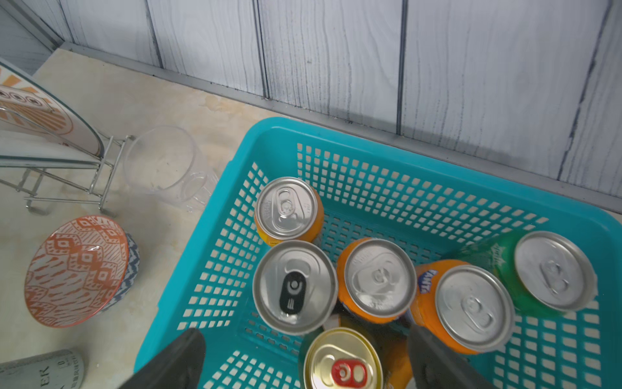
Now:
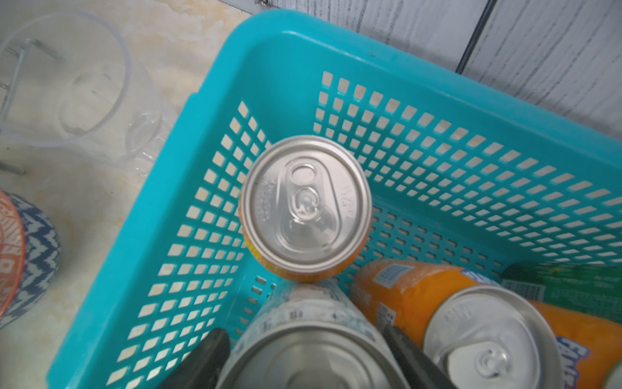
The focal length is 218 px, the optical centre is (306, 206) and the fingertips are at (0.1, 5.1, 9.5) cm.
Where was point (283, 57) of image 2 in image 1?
[275, 138]
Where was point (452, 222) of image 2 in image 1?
[397, 226]
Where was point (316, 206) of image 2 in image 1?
[291, 209]
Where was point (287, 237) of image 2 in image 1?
[278, 225]
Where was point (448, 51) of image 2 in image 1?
[387, 118]
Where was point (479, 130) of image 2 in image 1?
[383, 166]
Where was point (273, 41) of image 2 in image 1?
[269, 132]
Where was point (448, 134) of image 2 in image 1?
[369, 169]
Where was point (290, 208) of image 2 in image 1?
[278, 211]
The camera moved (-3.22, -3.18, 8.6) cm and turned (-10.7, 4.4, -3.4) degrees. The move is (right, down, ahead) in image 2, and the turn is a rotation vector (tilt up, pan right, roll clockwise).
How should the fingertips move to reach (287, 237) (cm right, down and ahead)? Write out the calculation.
Same point in image 1: (278, 225)
Lens distortion: small
With the camera's turn undone = (278, 225) rotated by (10.7, -4.4, 3.4) degrees = (261, 182)
Parallax in y = 182 - 237 = -55 px
Pixels from centre = 182 - 206 = -24 px
Depth = (focal length * move down - pixels from centre * move ahead) / parallax = (218 * (-3.18) - (-24) * 8.6) / (-55) = (-693.24 - (-206.4)) / (-55) = -486.84 / (-55) = 8.9 cm
Right of the camera = (x - centre x) * depth / focal length = (287 - 306) * 8.9 / 218 = -0.8 cm
Down from the camera = (y - centre y) * depth / focal length = (237 - 206) * 8.9 / 218 = 1.3 cm
From the fingertips = (right, down, depth) - fingertips = (-0.8, 1.3, 8.9) - (0.1, 5.1, 9.5) = (-0.9, -3.8, -0.6) cm
Between the fingers? no
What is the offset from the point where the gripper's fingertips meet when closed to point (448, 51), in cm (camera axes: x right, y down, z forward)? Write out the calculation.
Same point in image 1: (387, 118)
Lens distortion: small
With the camera's turn undone = (387, 118) rotated by (10.7, -4.4, 3.4) degrees = (382, 75)
Parallax in x = 382 - 448 = -66 px
Pixels from centre = 382 - 306 = 76 px
Depth = (focal length * move right - pixels from centre * move ahead) / parallax = (218 * (-3.22) - 76 * 8.6) / (-66) = (-701.96 - 653.6) / (-66) = -1355.56 / (-66) = 20.5 cm
Right of the camera ~ 13.4 cm
Down from the camera ~ -13.6 cm
From the fingertips = (right, down, depth) - fingertips = (13.4, -13.6, 20.5) - (0.1, 5.1, 9.5) = (13.3, -18.7, 11.0) cm
Between the fingers? no
